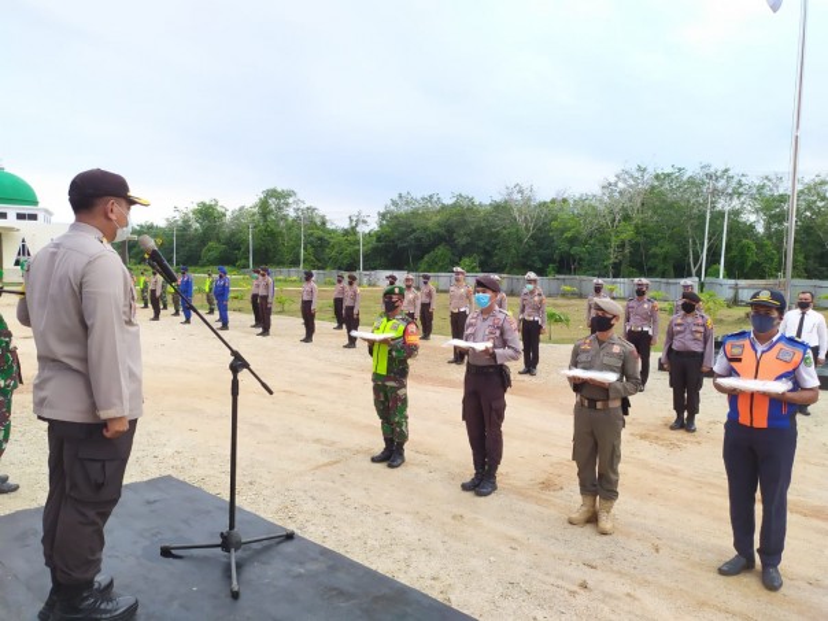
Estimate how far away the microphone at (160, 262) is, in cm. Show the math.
Edges: (141, 235), (172, 284)
True size across the line of sight ≈ 28.6 cm
Size in the image = √((172 - 141)² + (284 - 235)²) = 58 px
Focal length ≈ 600 px
Depth = focal length · true size / size in the image = 600 · 28.6 / 58 = 295.9 cm
